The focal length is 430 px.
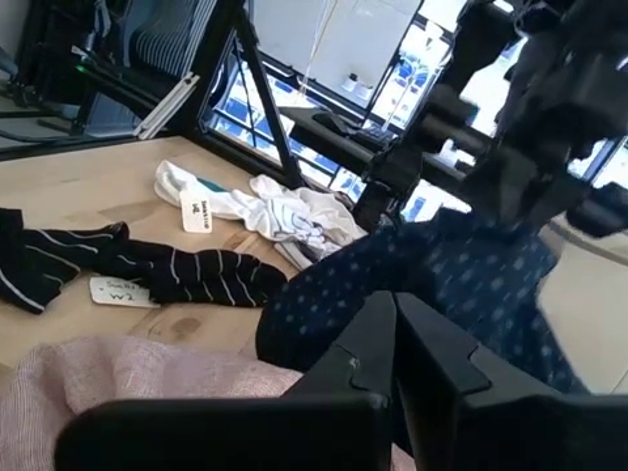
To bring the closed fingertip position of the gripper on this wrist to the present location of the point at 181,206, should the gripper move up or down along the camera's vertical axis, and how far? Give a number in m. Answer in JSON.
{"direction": "up", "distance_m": 0.052}

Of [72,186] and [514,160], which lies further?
[72,186]

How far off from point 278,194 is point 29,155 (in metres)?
0.34

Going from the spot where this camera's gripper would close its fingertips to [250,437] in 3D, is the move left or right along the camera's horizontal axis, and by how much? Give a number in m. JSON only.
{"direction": "left", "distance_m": 0.028}

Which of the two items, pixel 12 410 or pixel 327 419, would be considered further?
pixel 12 410

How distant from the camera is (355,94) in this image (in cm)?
341.9

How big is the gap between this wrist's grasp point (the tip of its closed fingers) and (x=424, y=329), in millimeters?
28

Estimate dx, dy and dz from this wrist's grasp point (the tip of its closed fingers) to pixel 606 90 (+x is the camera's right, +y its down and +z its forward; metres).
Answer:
(0.152, -0.105, 0.127)

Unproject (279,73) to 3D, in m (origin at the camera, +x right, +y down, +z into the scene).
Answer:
(-0.276, -1.340, 3.565)

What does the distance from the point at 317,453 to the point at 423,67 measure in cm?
353.0

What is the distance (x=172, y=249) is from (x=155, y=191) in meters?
0.16

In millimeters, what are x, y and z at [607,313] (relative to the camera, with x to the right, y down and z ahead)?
(313, 83, 418)

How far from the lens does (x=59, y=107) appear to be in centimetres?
285.9

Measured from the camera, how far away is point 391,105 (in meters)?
3.34

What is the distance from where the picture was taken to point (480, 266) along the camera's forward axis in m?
0.27

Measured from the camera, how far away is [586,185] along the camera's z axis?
28.1 cm

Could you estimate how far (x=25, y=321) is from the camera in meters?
0.30

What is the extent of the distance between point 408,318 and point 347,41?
361.5 centimetres

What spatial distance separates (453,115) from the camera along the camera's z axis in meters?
0.28

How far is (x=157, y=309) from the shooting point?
35.9 centimetres

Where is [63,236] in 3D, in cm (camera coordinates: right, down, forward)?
(-20.5, 0.1, 37.2)

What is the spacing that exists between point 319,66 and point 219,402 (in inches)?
145.30

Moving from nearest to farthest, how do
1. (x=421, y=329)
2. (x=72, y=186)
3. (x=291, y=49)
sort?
1. (x=421, y=329)
2. (x=72, y=186)
3. (x=291, y=49)

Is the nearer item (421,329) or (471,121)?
(421,329)

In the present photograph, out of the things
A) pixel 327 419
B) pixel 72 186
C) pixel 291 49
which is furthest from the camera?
pixel 291 49

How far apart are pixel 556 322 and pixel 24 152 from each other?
599 millimetres

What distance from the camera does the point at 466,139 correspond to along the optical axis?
0.29 meters
